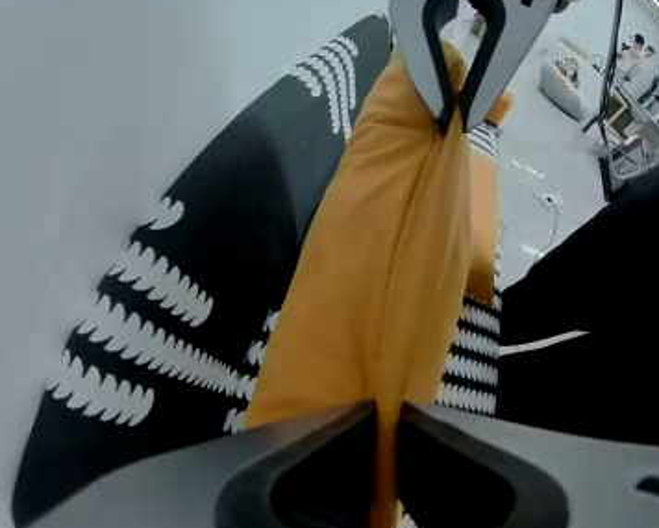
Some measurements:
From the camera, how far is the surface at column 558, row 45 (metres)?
3.02

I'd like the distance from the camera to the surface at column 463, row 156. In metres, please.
0.16

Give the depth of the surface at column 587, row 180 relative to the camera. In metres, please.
1.89

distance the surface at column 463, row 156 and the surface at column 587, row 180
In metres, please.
2.98

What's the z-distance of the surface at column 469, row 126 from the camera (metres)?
0.15

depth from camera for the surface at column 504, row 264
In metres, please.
1.25

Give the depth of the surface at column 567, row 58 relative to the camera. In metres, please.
2.42

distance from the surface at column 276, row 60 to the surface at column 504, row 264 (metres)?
1.33

